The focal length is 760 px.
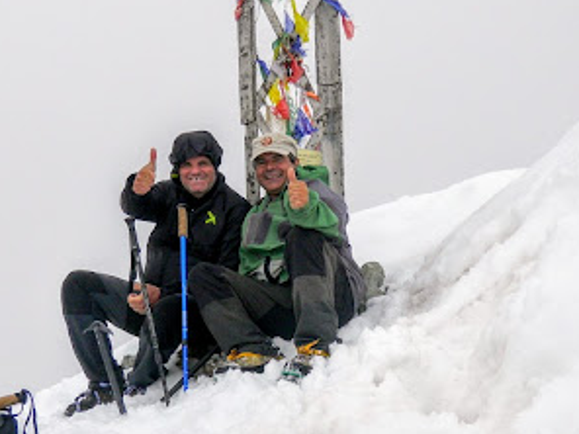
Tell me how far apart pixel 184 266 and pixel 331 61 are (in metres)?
2.27

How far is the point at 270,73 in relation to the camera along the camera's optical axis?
6.80m

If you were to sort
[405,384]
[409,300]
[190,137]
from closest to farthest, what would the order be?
[405,384] < [409,300] < [190,137]

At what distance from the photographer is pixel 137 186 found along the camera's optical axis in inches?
233

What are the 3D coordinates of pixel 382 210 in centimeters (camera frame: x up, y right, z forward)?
(6, 95, 791)

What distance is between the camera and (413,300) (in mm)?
5044

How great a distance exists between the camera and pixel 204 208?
239 inches

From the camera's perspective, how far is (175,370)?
6.01 metres

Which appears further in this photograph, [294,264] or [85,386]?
[85,386]

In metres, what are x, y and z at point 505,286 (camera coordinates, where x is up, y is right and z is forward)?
(-0.35, 1.07, 3.81)

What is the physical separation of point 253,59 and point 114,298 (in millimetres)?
2465

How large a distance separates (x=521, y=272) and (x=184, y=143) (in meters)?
3.11

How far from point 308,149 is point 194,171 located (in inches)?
38.8

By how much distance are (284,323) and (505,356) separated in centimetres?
274

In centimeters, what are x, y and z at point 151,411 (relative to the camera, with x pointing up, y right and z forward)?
(-132, -94, 499)

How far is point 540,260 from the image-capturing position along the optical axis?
346 cm

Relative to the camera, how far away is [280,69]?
6770 millimetres

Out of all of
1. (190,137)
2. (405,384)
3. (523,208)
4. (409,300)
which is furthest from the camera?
(190,137)

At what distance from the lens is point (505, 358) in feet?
9.35

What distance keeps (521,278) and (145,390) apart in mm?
3184

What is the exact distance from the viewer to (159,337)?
578 centimetres

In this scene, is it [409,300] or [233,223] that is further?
[233,223]
